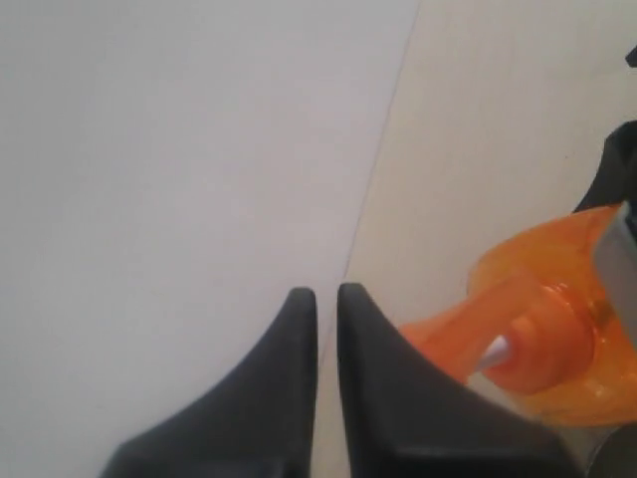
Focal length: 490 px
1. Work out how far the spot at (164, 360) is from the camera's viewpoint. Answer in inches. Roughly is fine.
Approximately 18 inches.
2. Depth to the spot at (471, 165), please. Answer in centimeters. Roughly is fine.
Depth: 52 centimeters.
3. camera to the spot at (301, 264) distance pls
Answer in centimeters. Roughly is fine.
About 55 centimeters.
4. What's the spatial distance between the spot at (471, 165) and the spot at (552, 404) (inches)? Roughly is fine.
Close to 15 inches.
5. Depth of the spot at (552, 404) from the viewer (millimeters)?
Estimated at 170 millimeters.
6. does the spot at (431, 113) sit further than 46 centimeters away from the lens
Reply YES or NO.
YES
